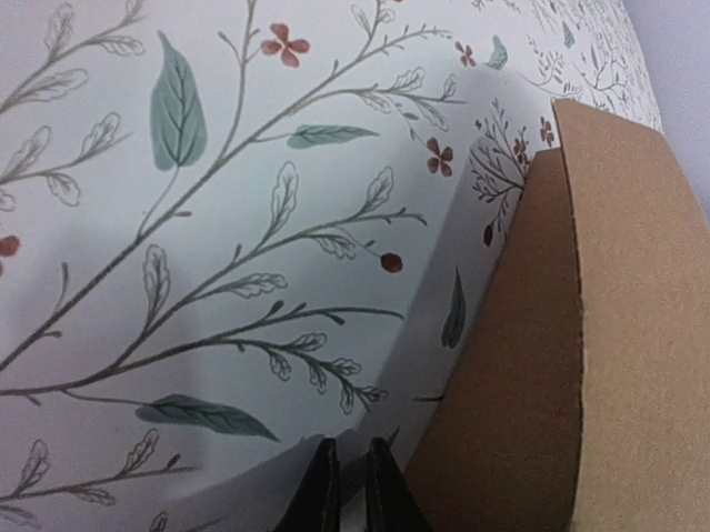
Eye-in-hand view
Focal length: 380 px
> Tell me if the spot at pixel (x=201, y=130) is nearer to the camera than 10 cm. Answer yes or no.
yes
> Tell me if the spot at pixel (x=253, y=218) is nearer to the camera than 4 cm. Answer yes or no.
no
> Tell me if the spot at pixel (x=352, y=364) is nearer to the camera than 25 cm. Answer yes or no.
yes
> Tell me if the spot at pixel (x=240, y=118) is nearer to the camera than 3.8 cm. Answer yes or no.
no
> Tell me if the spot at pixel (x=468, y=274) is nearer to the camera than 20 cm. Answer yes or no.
yes
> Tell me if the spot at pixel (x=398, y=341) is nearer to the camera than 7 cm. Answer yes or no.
no
